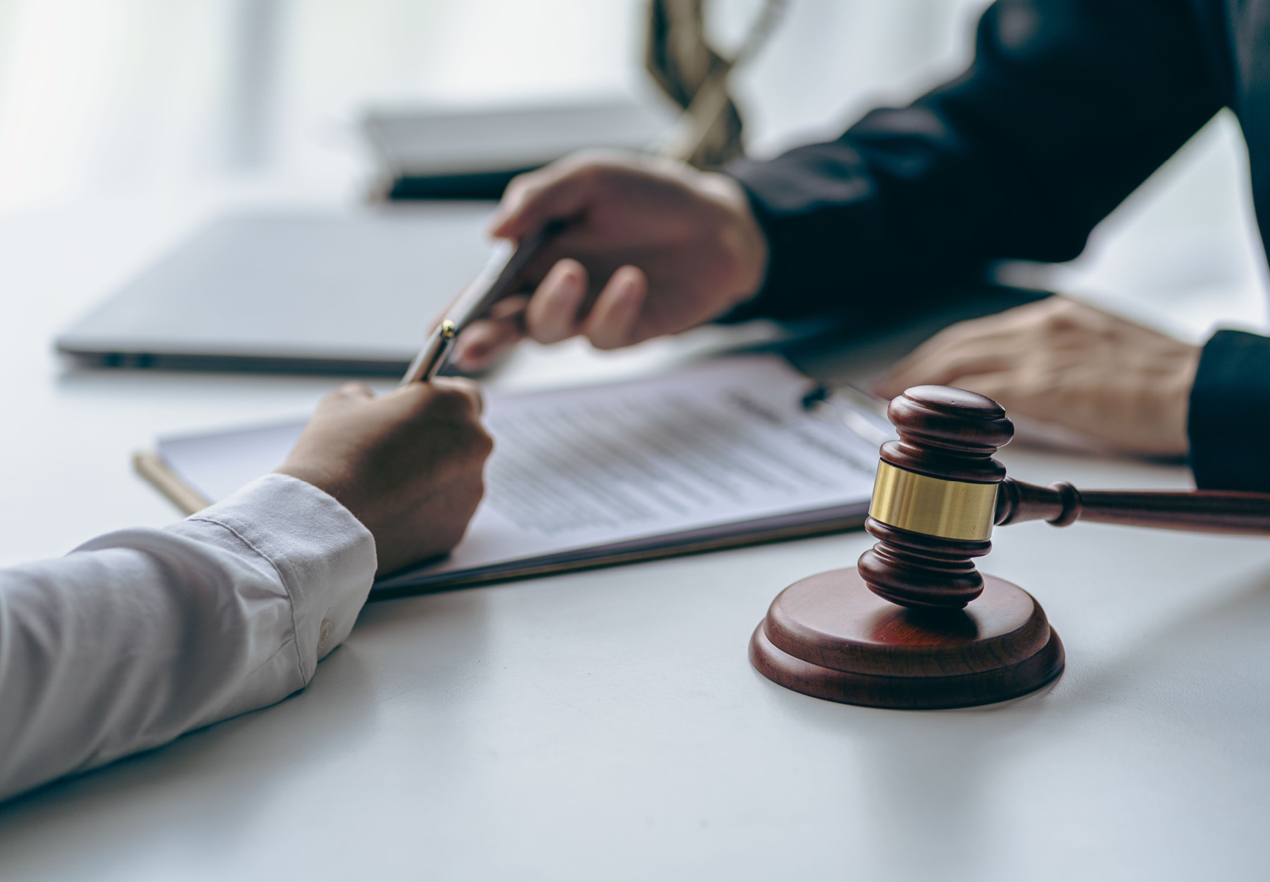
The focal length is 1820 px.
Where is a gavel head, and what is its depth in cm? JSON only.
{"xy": [935, 498], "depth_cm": 61.4}
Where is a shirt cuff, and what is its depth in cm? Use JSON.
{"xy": [301, 556], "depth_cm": 63.3}
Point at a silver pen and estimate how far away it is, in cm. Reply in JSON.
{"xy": [476, 301], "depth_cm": 83.0}
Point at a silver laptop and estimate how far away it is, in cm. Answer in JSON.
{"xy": [290, 293], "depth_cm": 107.2}
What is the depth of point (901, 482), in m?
0.620
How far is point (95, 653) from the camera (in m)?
0.579
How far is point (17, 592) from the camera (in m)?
0.573
